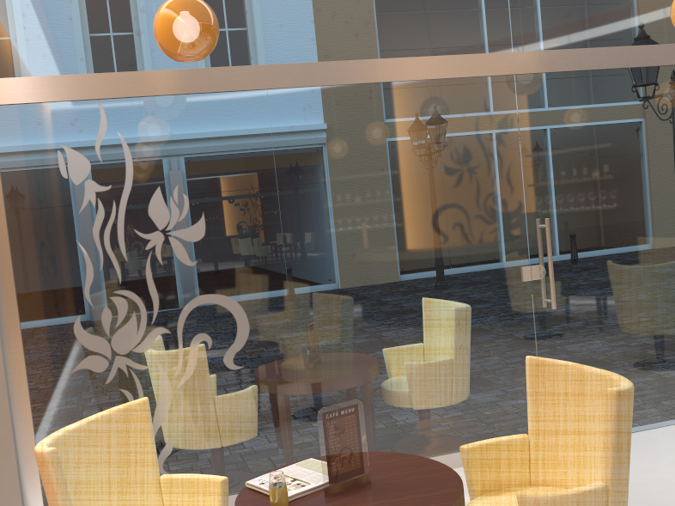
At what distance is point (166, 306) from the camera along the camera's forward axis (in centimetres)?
442

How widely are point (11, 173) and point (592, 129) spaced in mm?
3667

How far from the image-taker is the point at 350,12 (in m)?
4.68

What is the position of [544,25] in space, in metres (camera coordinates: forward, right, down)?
(5.04, 1.35, -1.49)

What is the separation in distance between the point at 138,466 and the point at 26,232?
1.67 metres

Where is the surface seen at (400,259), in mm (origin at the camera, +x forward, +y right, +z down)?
(4811, 397, 39)

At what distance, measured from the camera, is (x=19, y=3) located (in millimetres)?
4165

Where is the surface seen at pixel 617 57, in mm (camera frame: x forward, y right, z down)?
(5183, 1874, -1307)

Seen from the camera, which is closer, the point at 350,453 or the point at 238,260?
the point at 350,453

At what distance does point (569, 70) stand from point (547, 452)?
2.79 metres

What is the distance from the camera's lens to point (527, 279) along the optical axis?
199 inches

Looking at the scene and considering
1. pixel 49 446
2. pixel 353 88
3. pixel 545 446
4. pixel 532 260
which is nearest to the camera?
pixel 49 446

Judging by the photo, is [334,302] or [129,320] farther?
[334,302]

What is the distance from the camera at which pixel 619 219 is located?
524 cm

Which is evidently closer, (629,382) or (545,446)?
(629,382)

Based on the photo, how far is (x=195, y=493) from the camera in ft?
10.6

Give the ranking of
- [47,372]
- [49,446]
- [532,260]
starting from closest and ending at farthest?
1. [49,446]
2. [47,372]
3. [532,260]

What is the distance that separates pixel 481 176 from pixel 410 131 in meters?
0.56

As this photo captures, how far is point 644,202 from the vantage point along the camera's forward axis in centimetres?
528

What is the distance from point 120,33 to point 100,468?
2.46 meters

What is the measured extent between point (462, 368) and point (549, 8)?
242cm

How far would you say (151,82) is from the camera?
4357 mm

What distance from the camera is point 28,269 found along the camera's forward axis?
166 inches
